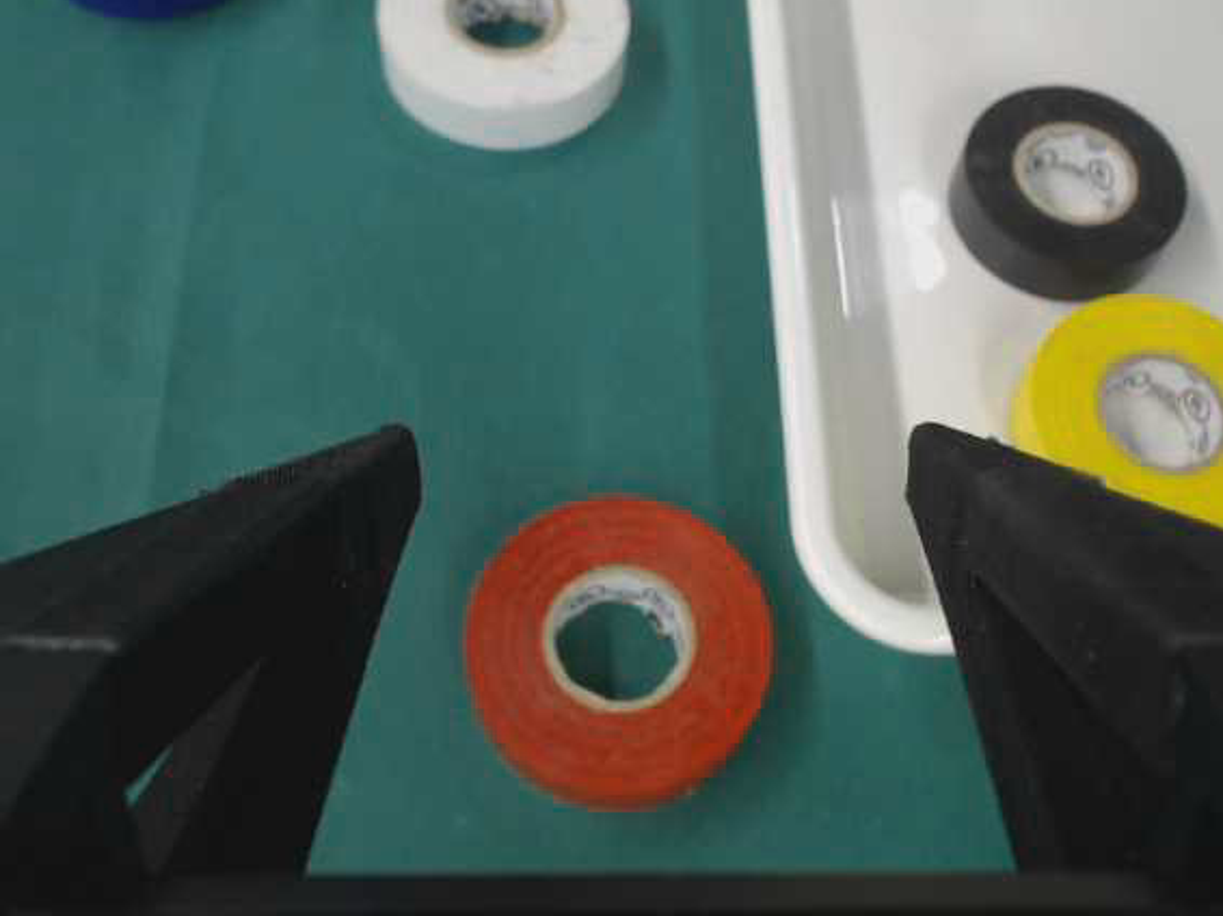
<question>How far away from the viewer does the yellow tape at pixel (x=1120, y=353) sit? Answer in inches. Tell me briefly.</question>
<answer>In camera coordinates, the yellow tape at pixel (x=1120, y=353) has a depth of 15.1 inches.</answer>
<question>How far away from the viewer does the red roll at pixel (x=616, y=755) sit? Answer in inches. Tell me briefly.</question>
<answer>In camera coordinates, the red roll at pixel (x=616, y=755) has a depth of 12.6 inches.</answer>
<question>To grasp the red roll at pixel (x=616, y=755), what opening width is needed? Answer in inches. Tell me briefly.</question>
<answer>The span of the red roll at pixel (x=616, y=755) from edge to edge is 2.8 inches.</answer>
